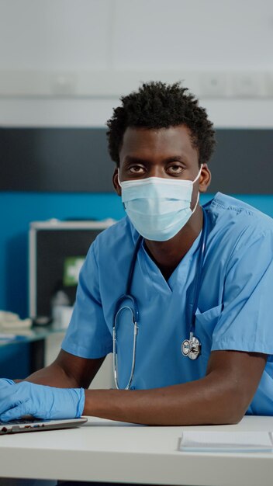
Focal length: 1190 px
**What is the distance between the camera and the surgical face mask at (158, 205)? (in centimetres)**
225.3

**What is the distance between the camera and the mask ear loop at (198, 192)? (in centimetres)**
231.4

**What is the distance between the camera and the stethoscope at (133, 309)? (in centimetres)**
224.0

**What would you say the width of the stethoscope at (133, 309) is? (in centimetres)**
15.7

